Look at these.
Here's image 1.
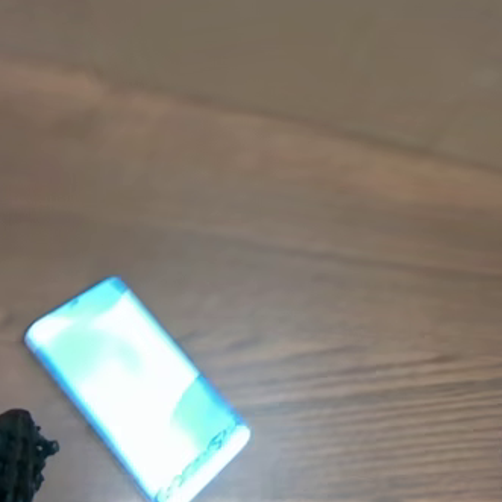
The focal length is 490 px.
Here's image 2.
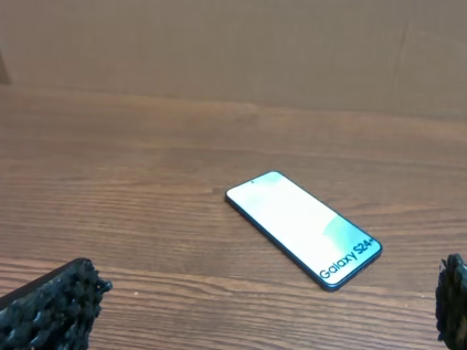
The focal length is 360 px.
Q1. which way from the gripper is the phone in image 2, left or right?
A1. right

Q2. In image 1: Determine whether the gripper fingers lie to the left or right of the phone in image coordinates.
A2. right

